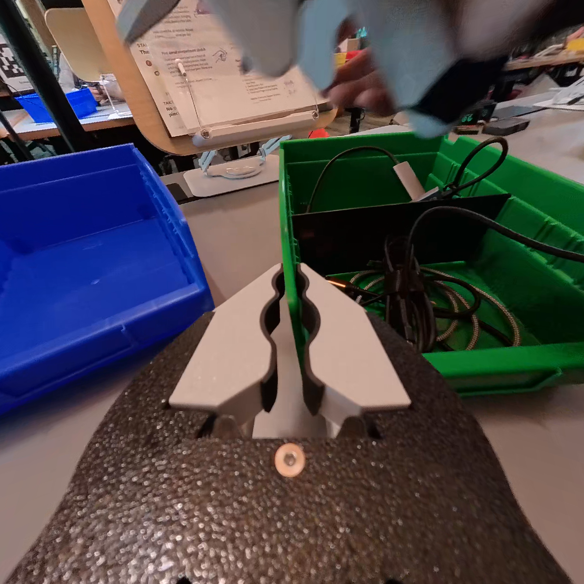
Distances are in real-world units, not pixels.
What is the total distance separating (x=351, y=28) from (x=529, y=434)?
279 mm

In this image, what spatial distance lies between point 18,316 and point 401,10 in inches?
15.01

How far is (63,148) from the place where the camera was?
1.26 metres

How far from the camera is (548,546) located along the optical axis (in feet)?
0.40

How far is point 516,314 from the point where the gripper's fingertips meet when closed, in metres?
0.20

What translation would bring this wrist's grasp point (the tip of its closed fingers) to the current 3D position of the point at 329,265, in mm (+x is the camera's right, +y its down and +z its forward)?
(38, -12, 98)

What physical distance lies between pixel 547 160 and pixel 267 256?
24.10 inches

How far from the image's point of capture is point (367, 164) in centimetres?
31.3

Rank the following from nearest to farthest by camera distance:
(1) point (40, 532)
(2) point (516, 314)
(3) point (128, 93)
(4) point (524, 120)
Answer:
(1) point (40, 532)
(2) point (516, 314)
(3) point (128, 93)
(4) point (524, 120)

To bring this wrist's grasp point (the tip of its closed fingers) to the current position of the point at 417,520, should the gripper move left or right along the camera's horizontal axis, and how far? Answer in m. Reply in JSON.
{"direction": "right", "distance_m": 0.022}

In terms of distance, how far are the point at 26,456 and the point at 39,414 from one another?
28 millimetres

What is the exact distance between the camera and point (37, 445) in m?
0.17

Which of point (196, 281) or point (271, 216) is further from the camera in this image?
point (271, 216)

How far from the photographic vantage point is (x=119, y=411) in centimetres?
6.2

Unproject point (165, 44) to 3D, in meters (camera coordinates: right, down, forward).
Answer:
(-0.164, -0.321, 0.318)

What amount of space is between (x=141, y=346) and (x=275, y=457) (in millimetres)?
187

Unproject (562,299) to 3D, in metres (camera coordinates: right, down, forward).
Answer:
(0.195, 0.005, 0.177)

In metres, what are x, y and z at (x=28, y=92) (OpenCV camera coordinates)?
(-1.770, -1.341, 1.646)

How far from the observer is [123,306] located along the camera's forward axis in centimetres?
25.6

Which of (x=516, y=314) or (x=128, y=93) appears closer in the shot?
(x=516, y=314)

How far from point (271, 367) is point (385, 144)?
1.083 ft

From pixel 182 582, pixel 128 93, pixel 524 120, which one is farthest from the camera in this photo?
pixel 524 120

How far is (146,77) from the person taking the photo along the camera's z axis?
0.31m

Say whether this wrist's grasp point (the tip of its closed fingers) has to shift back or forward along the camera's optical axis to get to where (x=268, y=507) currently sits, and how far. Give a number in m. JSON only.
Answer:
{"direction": "back", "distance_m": 0.109}

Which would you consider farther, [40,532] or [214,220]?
[214,220]

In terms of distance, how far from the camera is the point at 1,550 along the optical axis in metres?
0.13

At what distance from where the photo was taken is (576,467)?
142 mm
